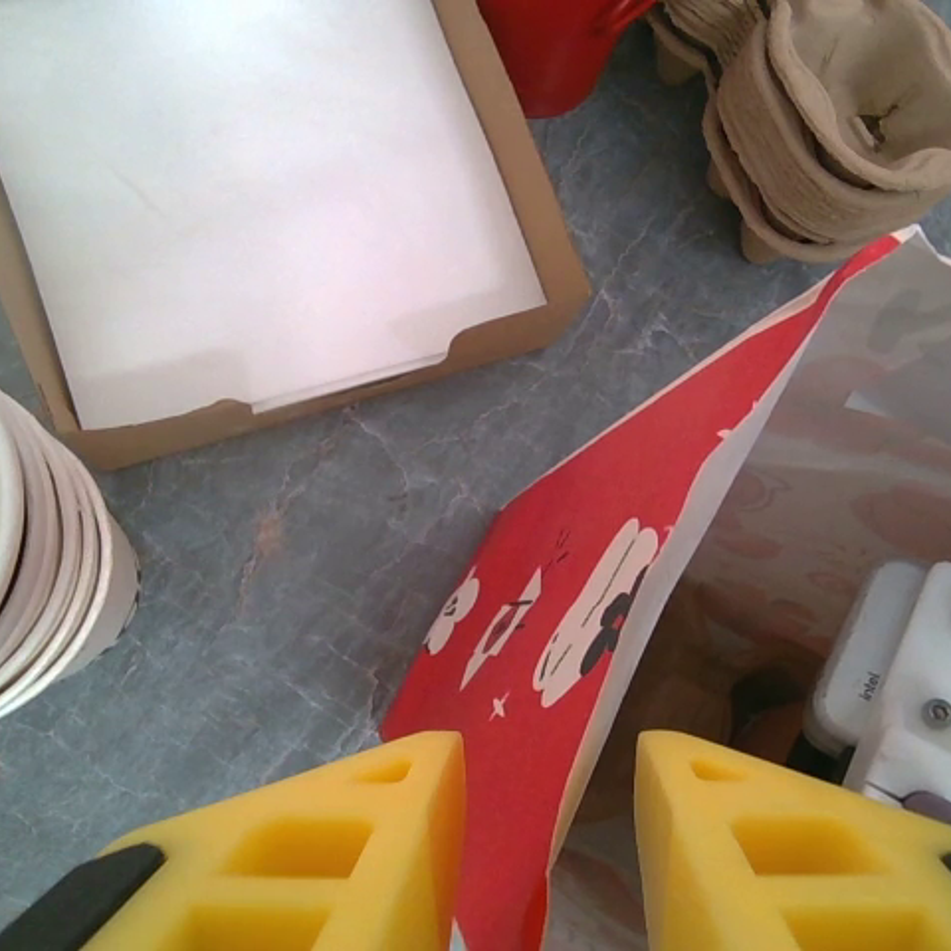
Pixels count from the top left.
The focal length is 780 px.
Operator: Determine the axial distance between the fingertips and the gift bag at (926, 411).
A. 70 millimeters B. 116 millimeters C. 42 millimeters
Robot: A.
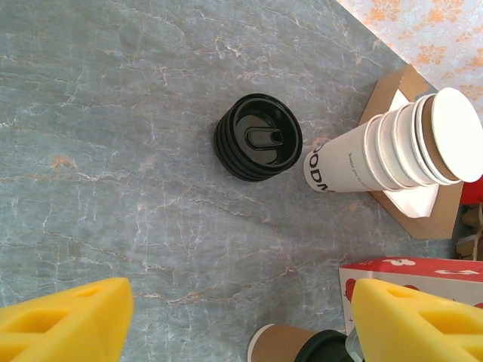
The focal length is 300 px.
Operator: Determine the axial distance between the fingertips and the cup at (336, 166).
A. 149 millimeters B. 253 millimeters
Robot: B.
